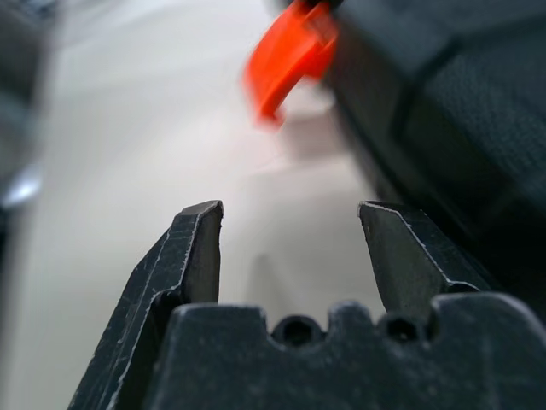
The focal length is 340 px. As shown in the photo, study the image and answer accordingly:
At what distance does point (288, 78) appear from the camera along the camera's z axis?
0.357 feet

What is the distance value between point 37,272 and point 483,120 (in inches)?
6.21

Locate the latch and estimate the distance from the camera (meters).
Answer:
(290, 52), 0.108 meters

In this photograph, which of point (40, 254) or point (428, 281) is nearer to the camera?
point (428, 281)

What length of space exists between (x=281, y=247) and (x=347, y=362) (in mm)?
63

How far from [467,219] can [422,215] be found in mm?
12

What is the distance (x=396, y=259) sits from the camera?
0.08 meters

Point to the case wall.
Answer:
(444, 110)

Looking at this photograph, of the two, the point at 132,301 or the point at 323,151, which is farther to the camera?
the point at 323,151

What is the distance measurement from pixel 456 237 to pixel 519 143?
0.074ft

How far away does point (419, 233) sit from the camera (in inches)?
2.88

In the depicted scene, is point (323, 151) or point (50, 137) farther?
point (50, 137)

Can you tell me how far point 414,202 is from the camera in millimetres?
86

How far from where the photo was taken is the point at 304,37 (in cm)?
10.5

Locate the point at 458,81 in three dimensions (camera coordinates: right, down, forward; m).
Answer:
(0.037, -0.024, 0.066)

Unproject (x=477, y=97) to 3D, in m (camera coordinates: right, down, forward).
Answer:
(0.041, -0.020, 0.065)

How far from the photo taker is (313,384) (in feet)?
0.16

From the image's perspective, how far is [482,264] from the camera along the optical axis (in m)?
0.07

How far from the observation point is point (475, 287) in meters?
0.06
